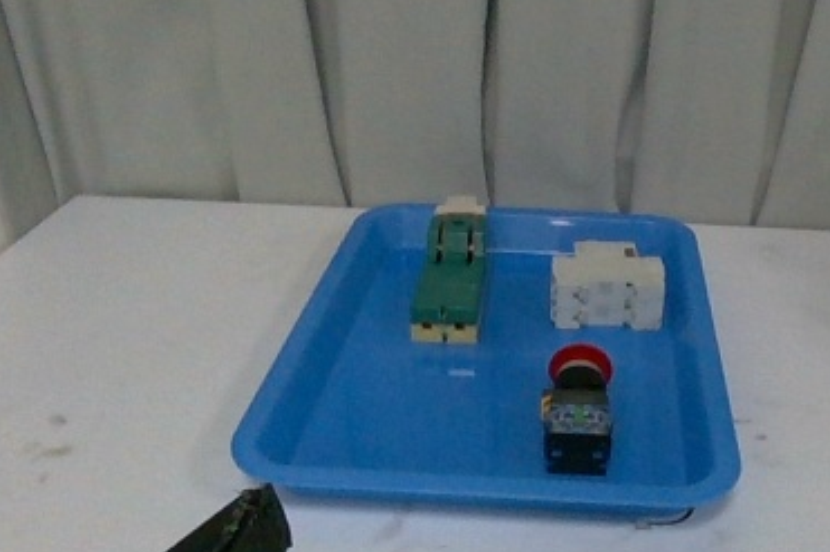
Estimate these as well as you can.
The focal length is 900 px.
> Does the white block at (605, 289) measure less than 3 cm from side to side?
No.
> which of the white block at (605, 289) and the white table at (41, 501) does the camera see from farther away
The white block sits farther back.
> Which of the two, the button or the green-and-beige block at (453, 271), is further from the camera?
The green-and-beige block is deeper.
